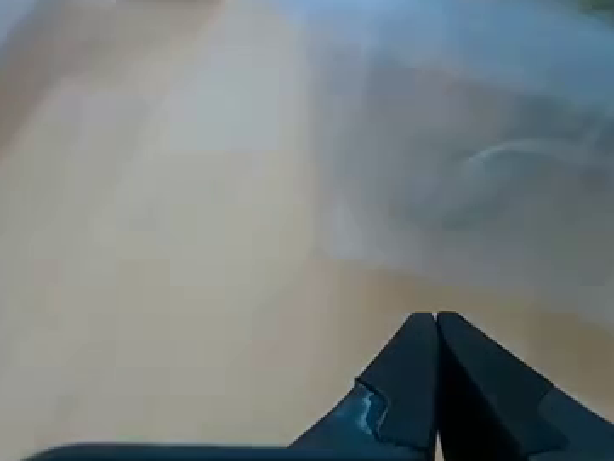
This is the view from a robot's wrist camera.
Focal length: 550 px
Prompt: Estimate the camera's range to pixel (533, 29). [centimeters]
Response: 31.4

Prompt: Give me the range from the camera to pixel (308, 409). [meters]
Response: 0.209

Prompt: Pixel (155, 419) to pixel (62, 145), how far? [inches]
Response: 5.1

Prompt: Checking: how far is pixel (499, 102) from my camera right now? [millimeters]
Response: 285

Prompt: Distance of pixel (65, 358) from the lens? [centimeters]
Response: 21.4

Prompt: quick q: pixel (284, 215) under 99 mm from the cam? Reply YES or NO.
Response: NO

